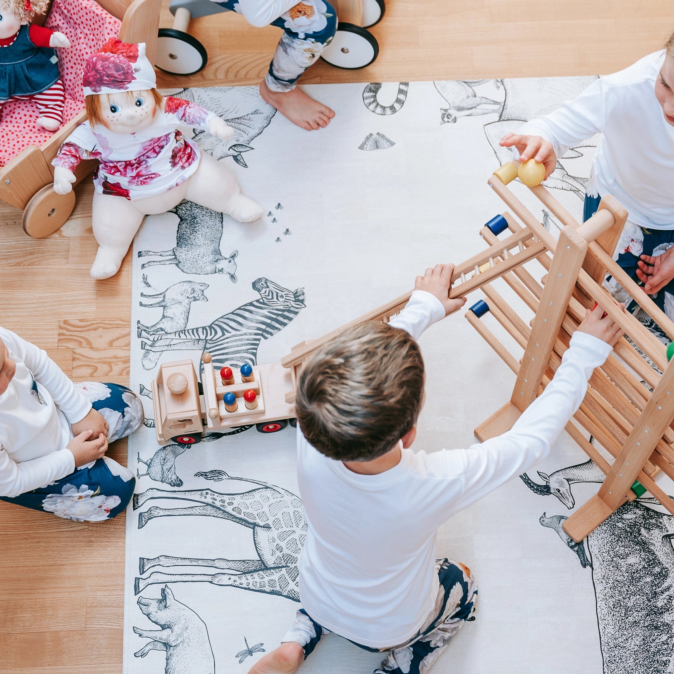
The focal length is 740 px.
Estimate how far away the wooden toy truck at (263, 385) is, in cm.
141.7
